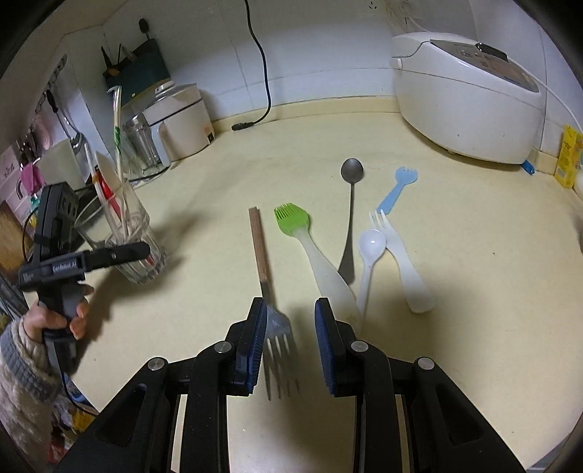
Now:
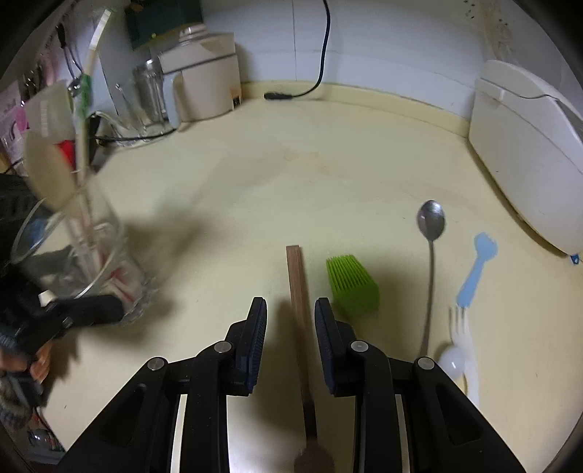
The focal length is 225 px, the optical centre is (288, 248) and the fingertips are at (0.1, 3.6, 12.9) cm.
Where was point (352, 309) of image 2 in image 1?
[290, 226]
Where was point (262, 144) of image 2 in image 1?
[233, 162]
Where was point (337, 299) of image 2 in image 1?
[279, 224]
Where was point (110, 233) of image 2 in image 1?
[139, 219]
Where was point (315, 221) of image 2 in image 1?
[268, 194]
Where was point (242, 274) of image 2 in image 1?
[223, 233]
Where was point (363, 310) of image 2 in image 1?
[298, 226]
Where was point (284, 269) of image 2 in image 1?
[248, 222]
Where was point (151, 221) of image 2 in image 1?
[162, 224]
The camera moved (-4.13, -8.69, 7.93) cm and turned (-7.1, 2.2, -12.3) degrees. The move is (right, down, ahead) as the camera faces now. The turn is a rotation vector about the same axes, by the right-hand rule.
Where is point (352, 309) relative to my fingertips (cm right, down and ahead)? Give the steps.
Same point in image 1: (290, 226)
Lens distortion: small
Corrected for the turn = (290, 226) rotated by (7.1, -2.2, 12.3) degrees = (289, 198)
Disparity in y = 198 - 309 = -111 px
Pixels from centre = 198 - 248 = -50 px
Depth = (focal length * move down - pixels from centre * move ahead) / disparity = (225 * (-8.69) - (-50) * 7.93) / (-111) = (-1955.25 - (-396.5)) / (-111) = -1558.75 / (-111) = 14.0 cm
Right of the camera: about 4.3 cm
Down from the camera: about 4.1 cm
From the fingertips = (right, down, depth) - fingertips = (4.3, 4.1, 14.0) - (0.1, 3.6, 12.9) = (4.2, 0.5, 1.1) cm
Would the fingertips close on that exact spot? maybe
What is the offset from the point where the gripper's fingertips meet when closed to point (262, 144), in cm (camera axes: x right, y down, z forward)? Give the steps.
Same point in image 1: (233, 162)
Lens distortion: too large to triangulate
Depth: about 29.6 cm
Right of the camera: about -3.7 cm
Down from the camera: about -14.8 cm
From the fingertips = (right, down, depth) - fingertips = (-3.7, -14.8, 29.6) - (0.1, 3.6, 12.9) = (-3.8, -18.4, 16.7) cm
Would the fingertips close on that exact spot? no
